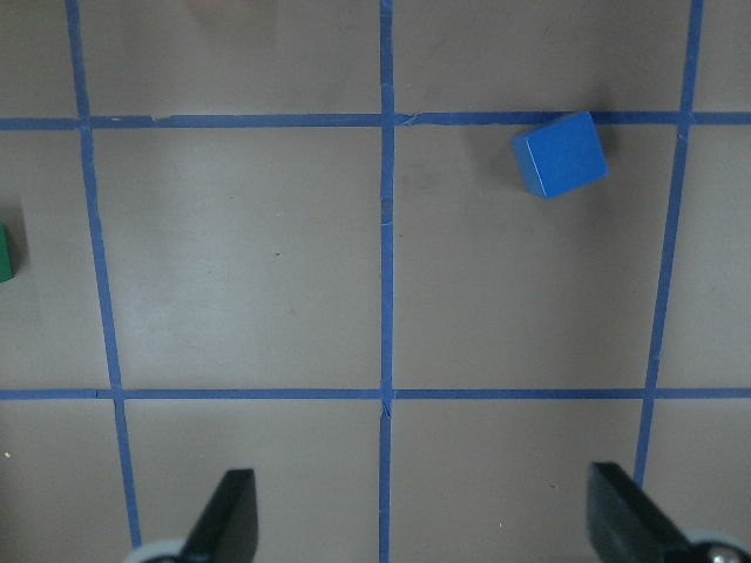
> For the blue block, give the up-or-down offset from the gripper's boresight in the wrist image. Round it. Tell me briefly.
Roughly 12 cm up.
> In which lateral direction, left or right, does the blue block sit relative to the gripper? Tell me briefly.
Right.
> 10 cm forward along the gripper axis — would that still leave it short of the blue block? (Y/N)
Y
